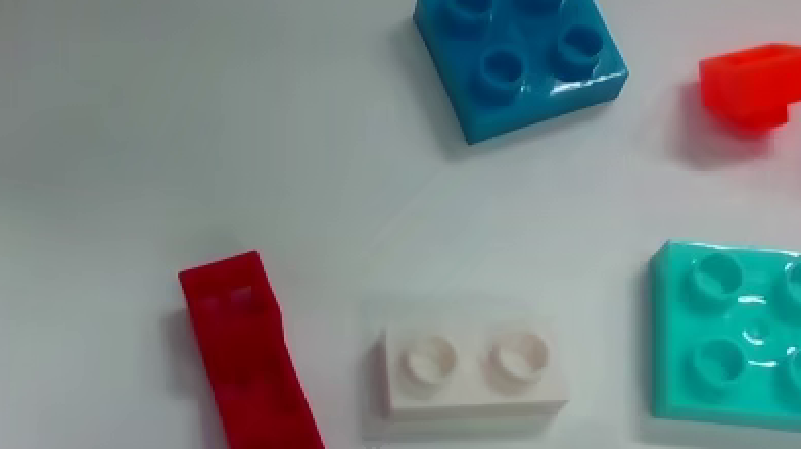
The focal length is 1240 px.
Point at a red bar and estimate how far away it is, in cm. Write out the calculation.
Position in the image: (256, 419)
Opposite edges: (217, 406), (299, 379)
Apparent size = √((299 - 217)² + (406 - 379)²) = 86 px
Real size ≈ 1.5 cm
Distance from the camera = focal length · real size / apparent size = 1240 · 1.5 / 86 = 21.6 cm
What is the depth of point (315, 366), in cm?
23.0
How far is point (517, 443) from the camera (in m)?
0.22
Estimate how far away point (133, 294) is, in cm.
23.5
